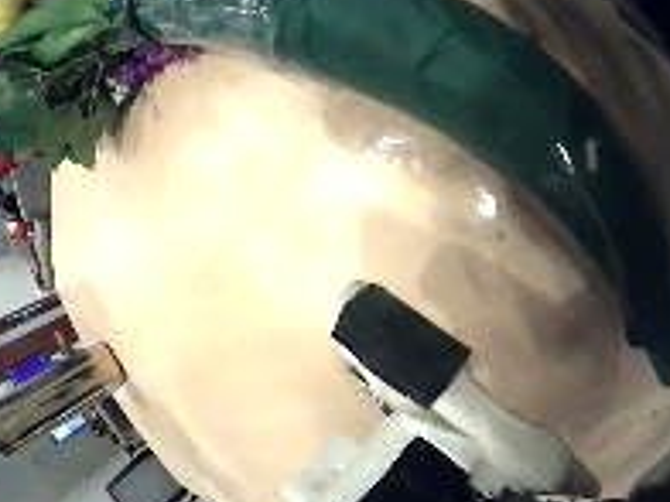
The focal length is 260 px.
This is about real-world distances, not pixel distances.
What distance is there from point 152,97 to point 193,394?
0.915ft

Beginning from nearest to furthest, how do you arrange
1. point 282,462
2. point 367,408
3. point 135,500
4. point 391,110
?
point 391,110 → point 367,408 → point 282,462 → point 135,500

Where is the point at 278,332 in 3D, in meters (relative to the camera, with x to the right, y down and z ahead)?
(-0.032, 0.048, 0.144)

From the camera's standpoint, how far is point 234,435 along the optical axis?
0.679 feet

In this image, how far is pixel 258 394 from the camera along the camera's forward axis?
0.17m

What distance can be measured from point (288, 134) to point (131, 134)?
0.14m

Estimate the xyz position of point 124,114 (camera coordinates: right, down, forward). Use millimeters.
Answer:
(-156, -119, 151)

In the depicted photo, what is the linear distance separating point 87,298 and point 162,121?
40.2 centimetres

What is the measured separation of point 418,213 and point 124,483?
2.30 meters

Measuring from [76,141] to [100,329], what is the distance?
385 millimetres

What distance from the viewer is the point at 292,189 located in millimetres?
118

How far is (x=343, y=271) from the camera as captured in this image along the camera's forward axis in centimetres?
11.8

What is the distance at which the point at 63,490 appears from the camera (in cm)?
71.6

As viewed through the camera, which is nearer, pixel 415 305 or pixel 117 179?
pixel 415 305

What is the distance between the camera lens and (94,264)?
0.25 metres

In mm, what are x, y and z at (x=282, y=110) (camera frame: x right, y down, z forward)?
(-21, -63, 109)

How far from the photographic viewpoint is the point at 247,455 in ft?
0.69

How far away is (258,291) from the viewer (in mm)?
142

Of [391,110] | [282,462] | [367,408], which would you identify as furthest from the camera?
[282,462]

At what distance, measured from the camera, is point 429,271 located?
10.3 cm

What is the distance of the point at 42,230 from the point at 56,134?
9.575 feet

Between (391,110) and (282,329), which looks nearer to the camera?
(391,110)

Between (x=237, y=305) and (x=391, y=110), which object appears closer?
(x=391, y=110)
